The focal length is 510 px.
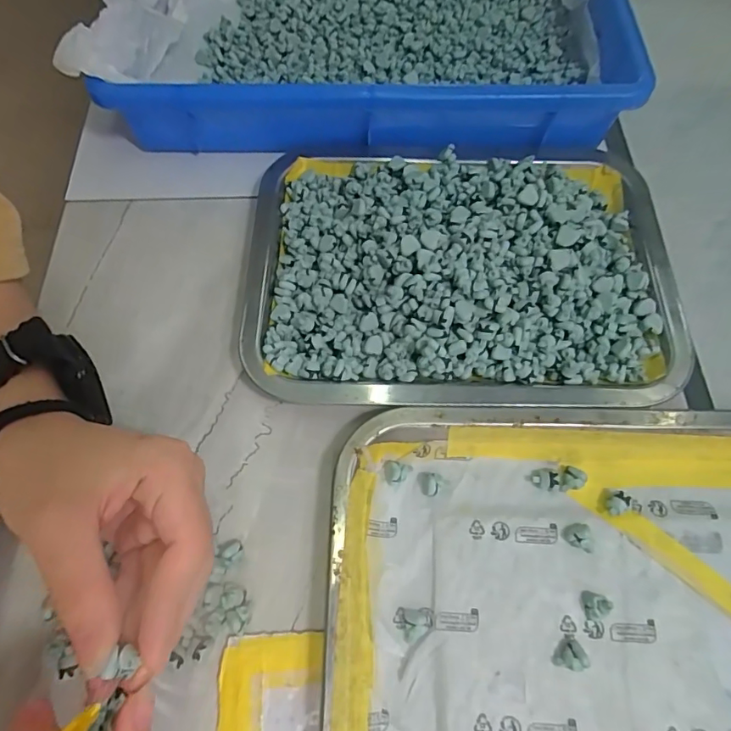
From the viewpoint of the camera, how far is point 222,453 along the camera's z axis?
0.950ft

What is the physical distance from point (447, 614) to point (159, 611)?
5.58 inches

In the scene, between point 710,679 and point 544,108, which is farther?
point 544,108

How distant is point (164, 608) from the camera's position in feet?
0.578

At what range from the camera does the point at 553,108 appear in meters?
0.358

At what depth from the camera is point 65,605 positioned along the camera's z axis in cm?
17.4

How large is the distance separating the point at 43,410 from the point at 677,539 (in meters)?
0.321

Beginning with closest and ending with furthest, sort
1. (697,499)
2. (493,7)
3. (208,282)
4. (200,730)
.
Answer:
(200,730)
(697,499)
(208,282)
(493,7)

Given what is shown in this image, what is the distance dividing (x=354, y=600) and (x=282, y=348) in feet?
0.462

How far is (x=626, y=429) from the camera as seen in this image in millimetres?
286

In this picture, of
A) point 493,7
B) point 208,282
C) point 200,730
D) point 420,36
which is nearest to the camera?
point 200,730

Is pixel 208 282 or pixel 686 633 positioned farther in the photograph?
pixel 208 282

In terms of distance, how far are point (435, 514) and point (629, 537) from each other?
0.341 ft

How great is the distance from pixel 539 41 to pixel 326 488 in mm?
442

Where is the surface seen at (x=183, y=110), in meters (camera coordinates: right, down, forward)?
(-0.121, -0.170, 0.338)

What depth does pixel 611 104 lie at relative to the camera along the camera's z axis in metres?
0.363

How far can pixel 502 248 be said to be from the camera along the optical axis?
302mm

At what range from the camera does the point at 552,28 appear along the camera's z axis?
18.87 inches

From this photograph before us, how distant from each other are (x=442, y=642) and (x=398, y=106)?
0.326m

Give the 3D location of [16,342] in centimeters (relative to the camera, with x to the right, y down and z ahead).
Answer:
(-16.3, -1.1, 23.7)

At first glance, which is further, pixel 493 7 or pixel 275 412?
pixel 493 7

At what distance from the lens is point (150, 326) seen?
0.322 metres

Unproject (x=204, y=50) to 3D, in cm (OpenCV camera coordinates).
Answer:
(-13.3, -26.0, 41.9)
